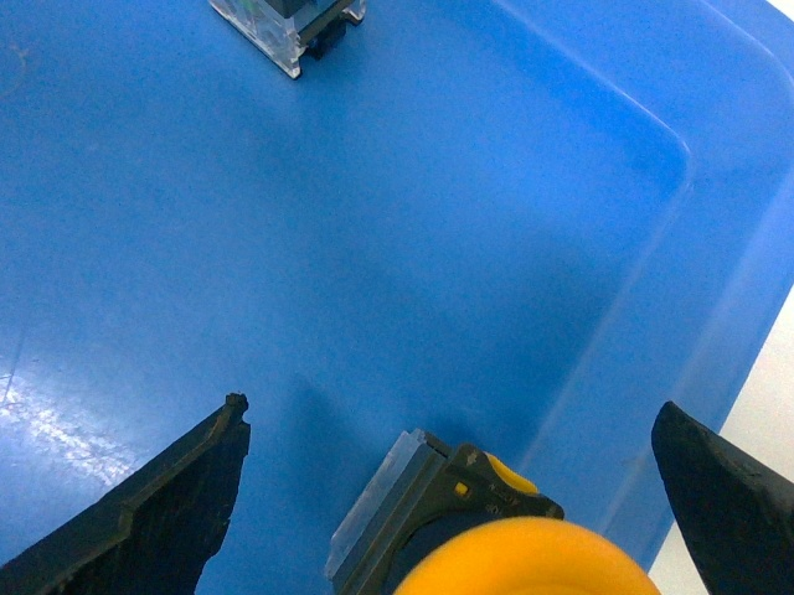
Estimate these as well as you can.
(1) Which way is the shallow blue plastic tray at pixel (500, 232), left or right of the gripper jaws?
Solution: right
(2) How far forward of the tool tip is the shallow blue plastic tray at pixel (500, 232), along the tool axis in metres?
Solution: 0.059
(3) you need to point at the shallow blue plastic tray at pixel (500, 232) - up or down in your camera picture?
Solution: up
